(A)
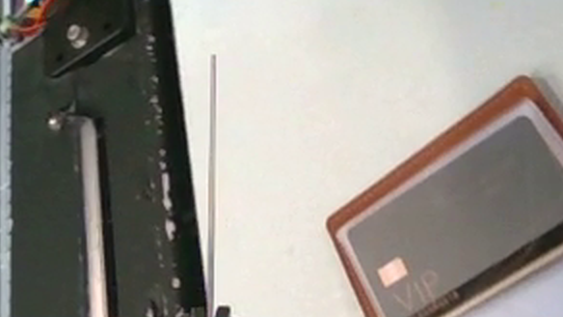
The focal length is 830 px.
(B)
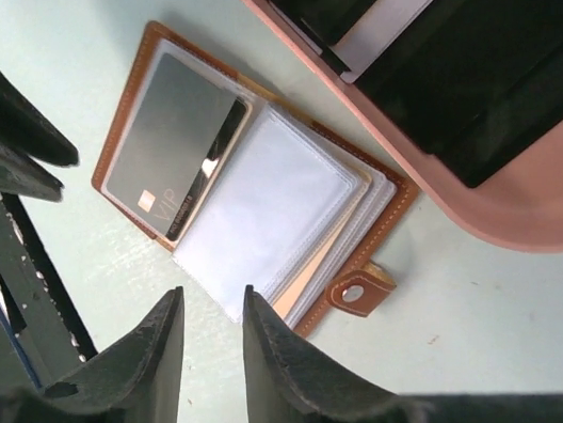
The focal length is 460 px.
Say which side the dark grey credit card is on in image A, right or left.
right
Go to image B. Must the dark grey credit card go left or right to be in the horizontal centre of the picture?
right
